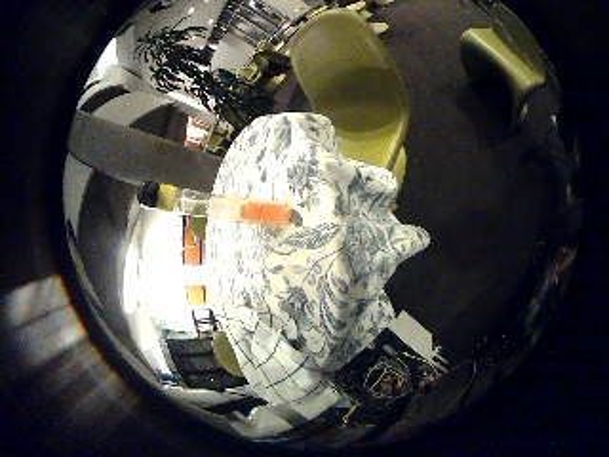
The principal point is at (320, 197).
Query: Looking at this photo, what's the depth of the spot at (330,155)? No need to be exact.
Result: The camera's distance to the spot at (330,155) comes out to 25 centimetres.
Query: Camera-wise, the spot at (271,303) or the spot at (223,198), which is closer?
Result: Of the spot at (223,198) and the spot at (271,303), the one nearer the lens is the spot at (223,198).
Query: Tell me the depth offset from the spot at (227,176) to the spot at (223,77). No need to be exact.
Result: Along the optical axis, the spot at (223,77) lies beyond the spot at (227,176) by 52 centimetres.
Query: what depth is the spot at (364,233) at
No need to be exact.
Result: The distance from the camera to the spot at (364,233) is 22 centimetres.
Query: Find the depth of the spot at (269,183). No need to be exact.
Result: From where the picture was taken, the spot at (269,183) is about 30 centimetres away.
